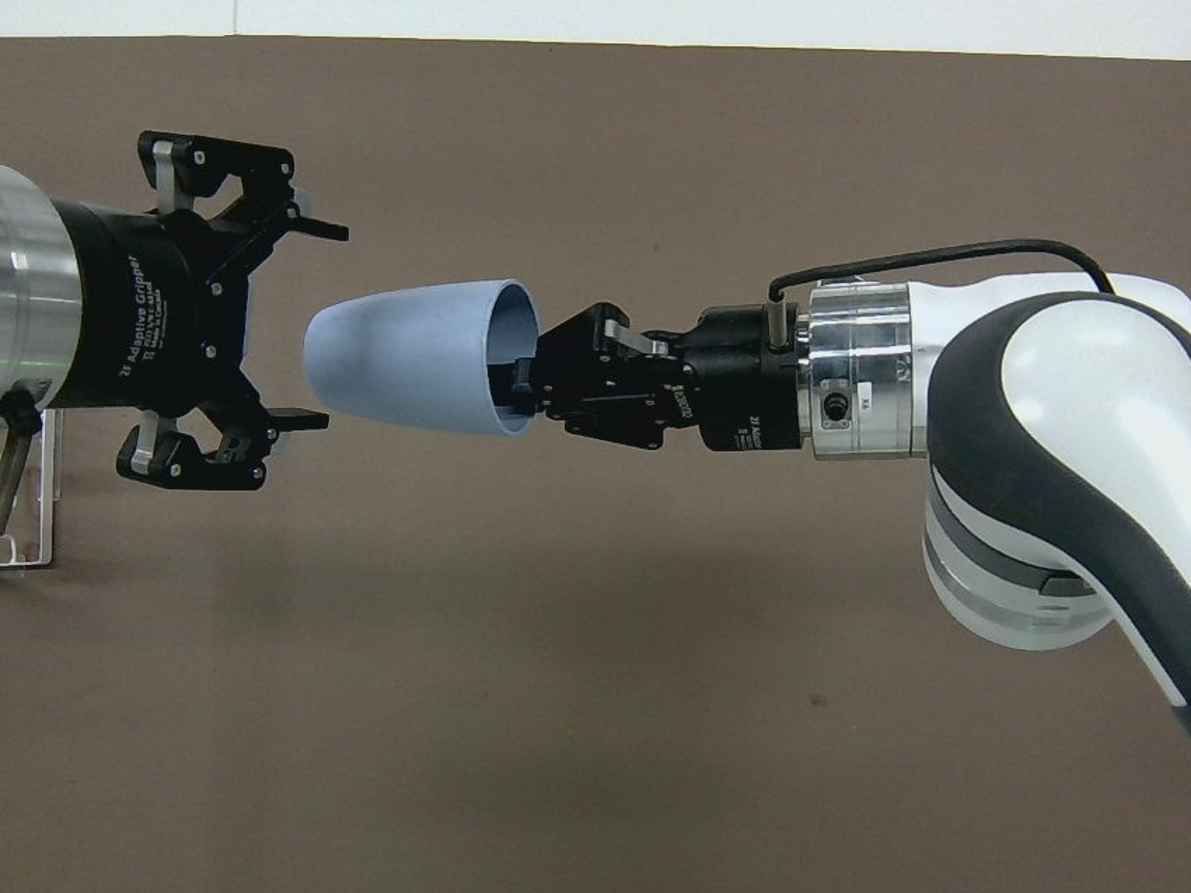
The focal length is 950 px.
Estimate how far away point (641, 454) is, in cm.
85.3
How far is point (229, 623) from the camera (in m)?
0.837
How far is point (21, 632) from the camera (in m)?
0.838
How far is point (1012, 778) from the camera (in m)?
0.836
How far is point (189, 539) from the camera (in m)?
0.842
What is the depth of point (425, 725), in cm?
83.6
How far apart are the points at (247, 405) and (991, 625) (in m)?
0.343
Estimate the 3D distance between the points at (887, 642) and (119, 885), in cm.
69.2
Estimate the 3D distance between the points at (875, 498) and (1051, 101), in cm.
40.8
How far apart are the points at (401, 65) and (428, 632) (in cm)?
52.1
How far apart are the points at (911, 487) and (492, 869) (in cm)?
49.4
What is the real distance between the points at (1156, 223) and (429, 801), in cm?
83.6
